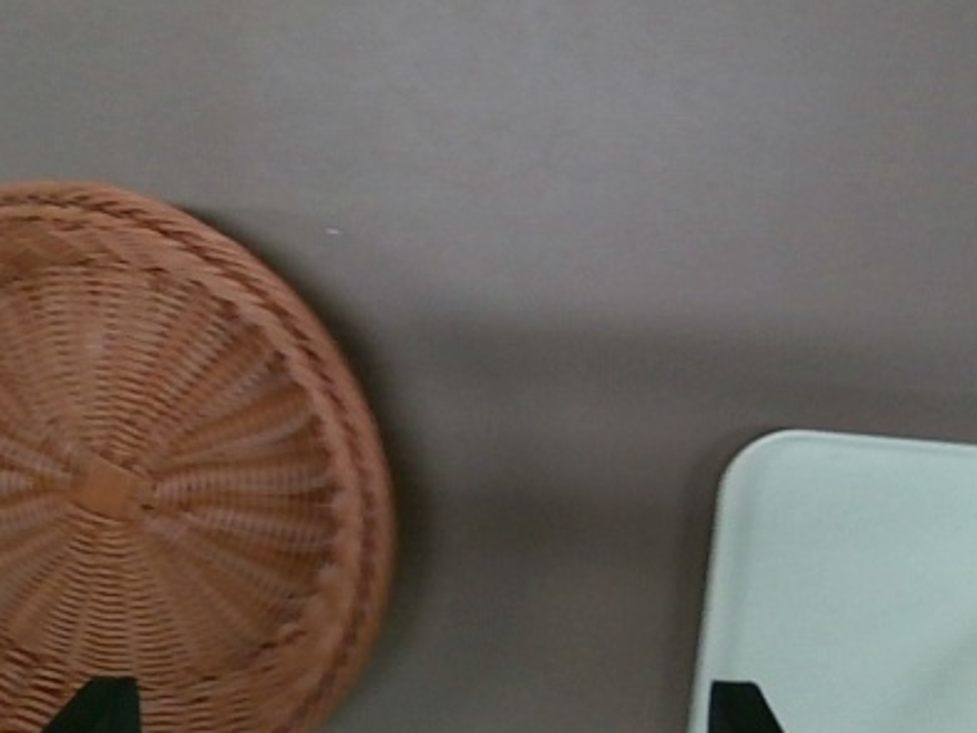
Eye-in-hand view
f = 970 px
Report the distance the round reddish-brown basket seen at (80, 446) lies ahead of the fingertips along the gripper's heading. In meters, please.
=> approximately 0.306m
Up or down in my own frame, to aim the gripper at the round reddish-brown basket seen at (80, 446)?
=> down
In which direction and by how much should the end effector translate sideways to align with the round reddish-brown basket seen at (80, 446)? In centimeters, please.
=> 19.2cm to the left
